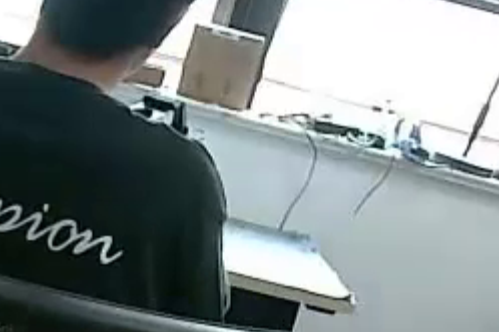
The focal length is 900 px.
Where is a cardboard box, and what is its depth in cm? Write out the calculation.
Location: (225, 59)
Edges: (213, 102), (231, 28)
Apparent size = √((231 − 213)² + (102 − 28)²) = 76 px
Physical size ≈ 15.4 cm
Distance from the camera = focal length × physical size / apparent size = 900 × 15.4 / 76 = 182.4 cm
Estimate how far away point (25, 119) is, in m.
0.854
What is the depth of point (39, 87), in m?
0.861
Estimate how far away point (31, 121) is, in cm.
85.3
